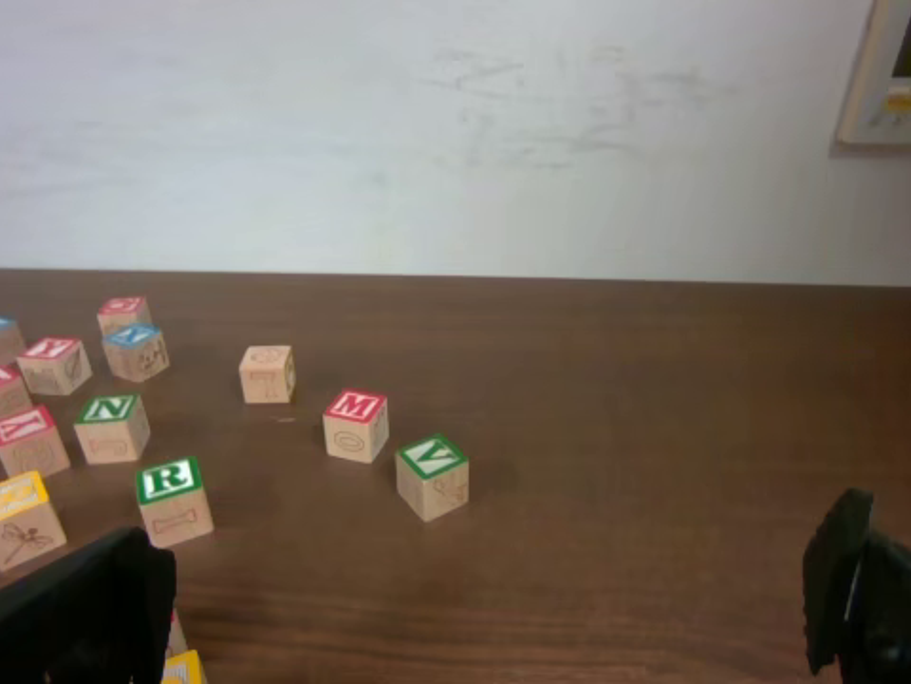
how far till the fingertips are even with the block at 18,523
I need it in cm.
16.3 cm
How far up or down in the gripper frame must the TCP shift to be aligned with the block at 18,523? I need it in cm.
down 13.6 cm
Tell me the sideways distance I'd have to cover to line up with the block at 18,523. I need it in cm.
left 21.8 cm
